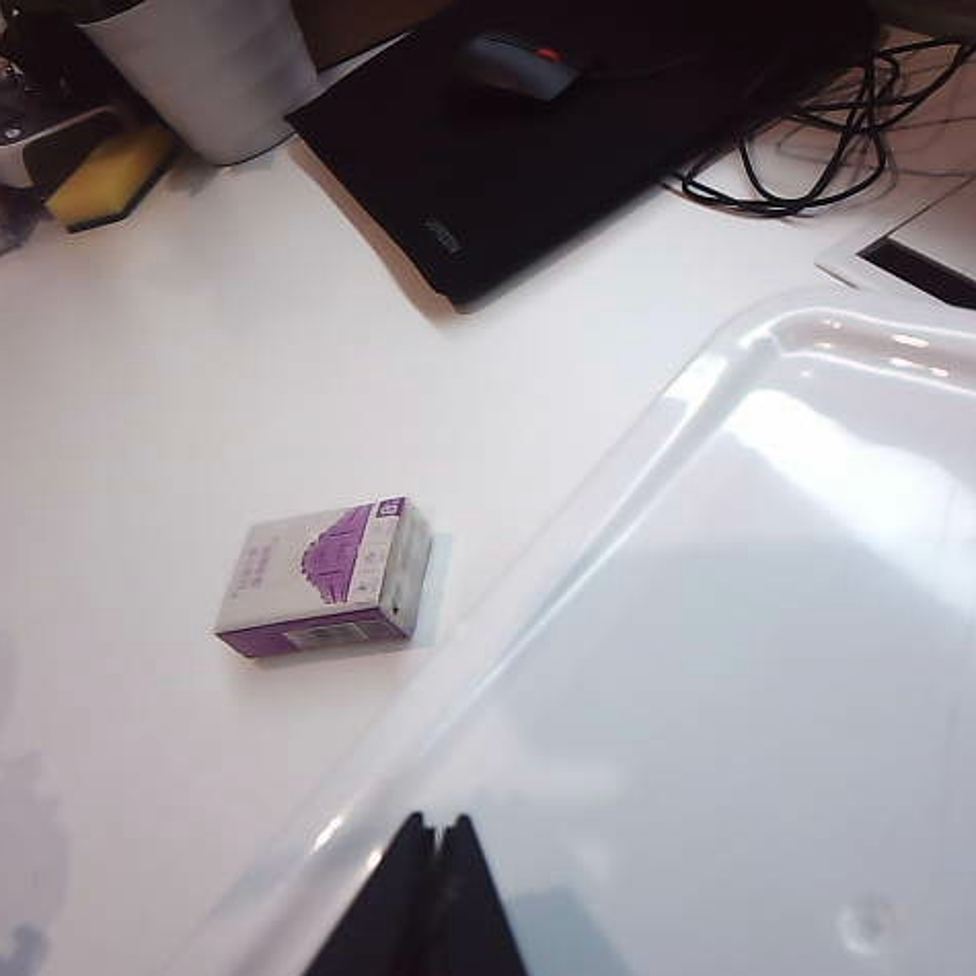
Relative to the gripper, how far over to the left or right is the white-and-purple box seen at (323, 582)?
Left: 7.3 cm.
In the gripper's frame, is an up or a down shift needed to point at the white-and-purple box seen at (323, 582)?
Down.
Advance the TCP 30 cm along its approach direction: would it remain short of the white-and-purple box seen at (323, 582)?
No.
